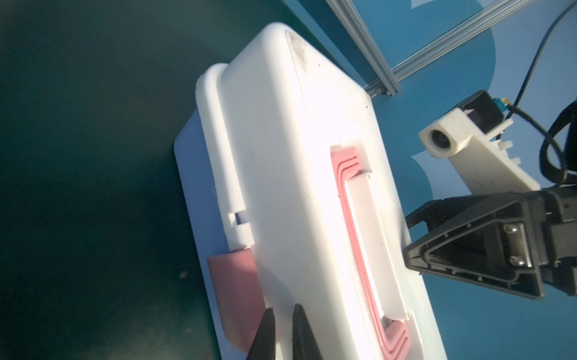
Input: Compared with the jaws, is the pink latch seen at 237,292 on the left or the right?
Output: left
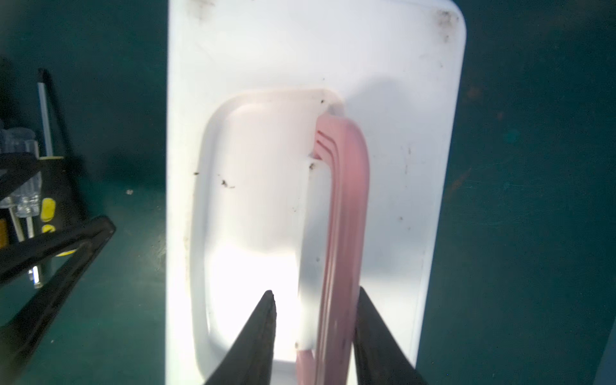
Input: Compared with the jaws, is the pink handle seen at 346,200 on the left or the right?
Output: right
